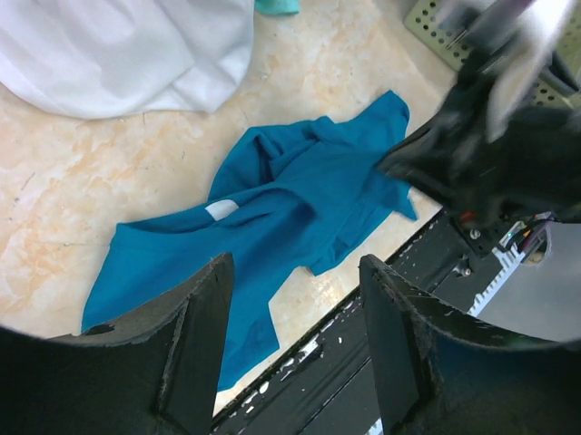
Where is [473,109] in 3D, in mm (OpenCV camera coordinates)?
(100, -61, 197)

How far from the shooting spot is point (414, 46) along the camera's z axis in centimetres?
51.7

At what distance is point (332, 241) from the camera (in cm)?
37.0

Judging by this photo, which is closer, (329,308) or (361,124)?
(329,308)

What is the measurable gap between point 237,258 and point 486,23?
0.827ft

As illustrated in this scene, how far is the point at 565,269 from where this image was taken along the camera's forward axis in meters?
0.531

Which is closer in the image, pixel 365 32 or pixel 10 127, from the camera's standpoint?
pixel 10 127

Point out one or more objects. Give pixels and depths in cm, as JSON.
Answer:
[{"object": "shirt", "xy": [300, 190], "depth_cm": 32.3}]

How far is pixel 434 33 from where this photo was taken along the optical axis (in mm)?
503

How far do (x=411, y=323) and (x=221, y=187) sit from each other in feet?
0.972

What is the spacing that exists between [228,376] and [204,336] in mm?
267

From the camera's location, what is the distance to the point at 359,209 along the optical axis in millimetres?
392

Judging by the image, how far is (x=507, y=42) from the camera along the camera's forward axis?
0.546ft

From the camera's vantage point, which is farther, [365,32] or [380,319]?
[365,32]

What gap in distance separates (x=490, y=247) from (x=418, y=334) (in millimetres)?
467

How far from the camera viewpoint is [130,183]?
0.351 meters

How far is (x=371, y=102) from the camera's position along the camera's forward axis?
1.544ft

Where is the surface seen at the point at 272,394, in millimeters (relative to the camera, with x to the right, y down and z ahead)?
(-23, 179, 357)
